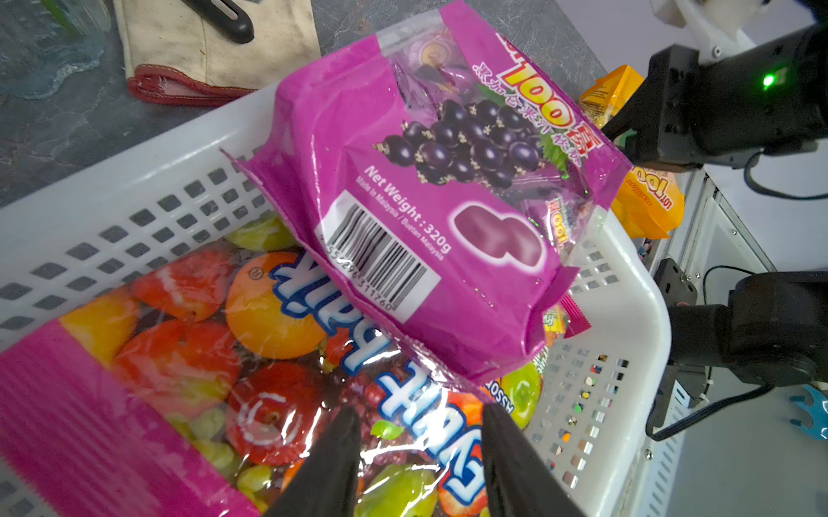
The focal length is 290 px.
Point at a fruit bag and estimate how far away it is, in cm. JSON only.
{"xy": [441, 176], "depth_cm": 11.6}
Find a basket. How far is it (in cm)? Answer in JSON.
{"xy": [159, 200], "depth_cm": 11.8}
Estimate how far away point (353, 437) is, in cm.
9.4
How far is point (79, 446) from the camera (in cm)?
10.4
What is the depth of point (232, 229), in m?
0.159
